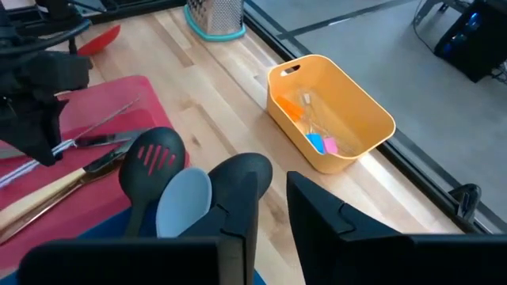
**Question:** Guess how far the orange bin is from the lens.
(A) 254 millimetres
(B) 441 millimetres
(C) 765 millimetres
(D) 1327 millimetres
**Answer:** (B)

